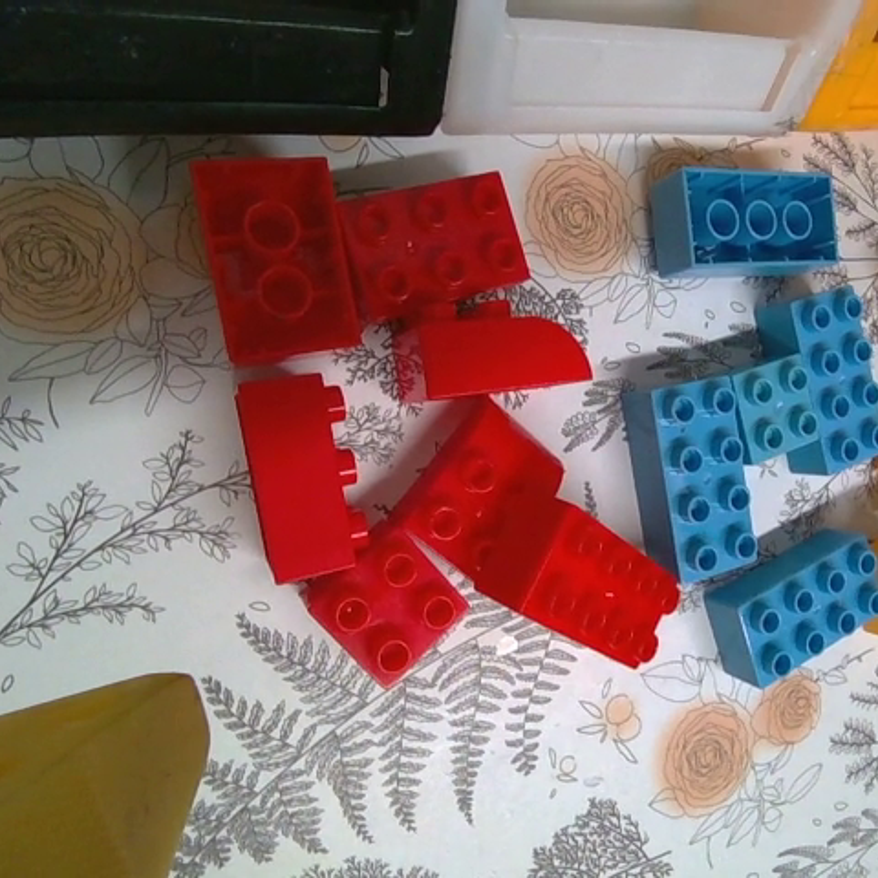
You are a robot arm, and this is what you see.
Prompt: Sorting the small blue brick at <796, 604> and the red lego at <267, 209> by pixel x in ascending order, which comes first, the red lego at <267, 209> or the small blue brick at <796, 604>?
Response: The red lego

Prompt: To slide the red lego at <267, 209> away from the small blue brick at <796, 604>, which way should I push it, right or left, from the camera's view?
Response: Left

